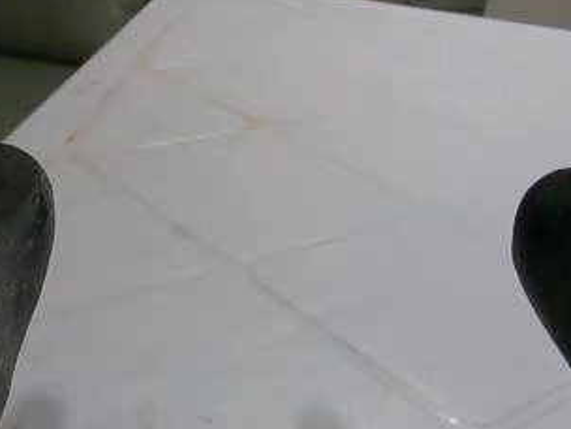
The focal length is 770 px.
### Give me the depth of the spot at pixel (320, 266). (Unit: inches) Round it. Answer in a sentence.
Measured from the camera, the spot at pixel (320, 266) is 13in away.

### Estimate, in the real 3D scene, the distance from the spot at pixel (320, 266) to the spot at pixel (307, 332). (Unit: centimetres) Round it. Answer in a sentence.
Going straight from the spot at pixel (320, 266) to the spot at pixel (307, 332) covers 5cm.

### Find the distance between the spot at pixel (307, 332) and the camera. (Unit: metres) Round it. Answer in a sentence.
Looking through the camera, the spot at pixel (307, 332) is about 0.28m away.

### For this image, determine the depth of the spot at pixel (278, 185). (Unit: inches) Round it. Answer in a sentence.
Seen from the camera, the spot at pixel (278, 185) lies at a depth of 15in.

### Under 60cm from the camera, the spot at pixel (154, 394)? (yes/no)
yes

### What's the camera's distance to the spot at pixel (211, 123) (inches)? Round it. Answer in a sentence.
Along the camera's viewing axis, the spot at pixel (211, 123) is 18in out.

